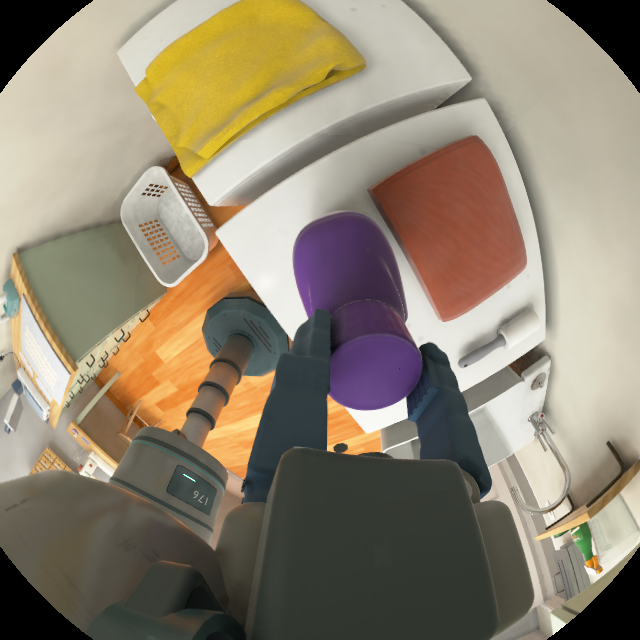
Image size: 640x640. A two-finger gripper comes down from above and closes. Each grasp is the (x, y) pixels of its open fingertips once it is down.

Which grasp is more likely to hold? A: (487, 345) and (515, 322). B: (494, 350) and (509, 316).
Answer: B

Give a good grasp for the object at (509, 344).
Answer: [[501, 320], [503, 351]]

